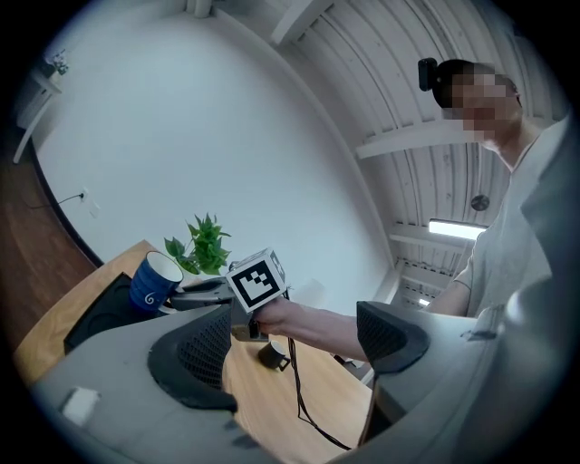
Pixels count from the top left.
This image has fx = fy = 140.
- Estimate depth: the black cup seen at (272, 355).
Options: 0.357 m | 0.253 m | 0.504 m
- 0.357 m
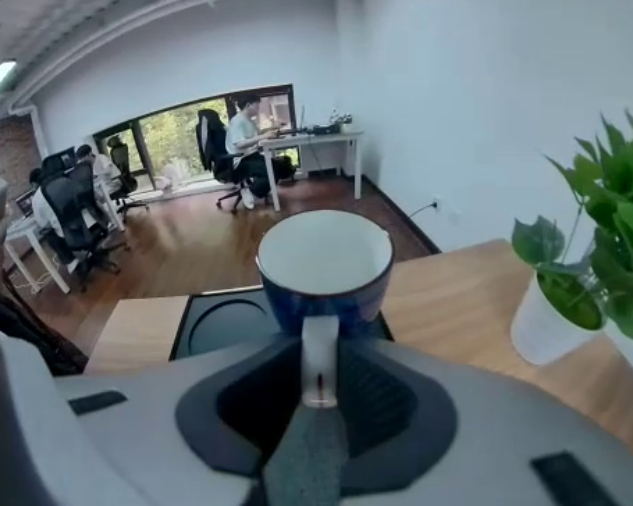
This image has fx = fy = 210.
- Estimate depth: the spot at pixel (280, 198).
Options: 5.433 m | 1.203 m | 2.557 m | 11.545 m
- 2.557 m
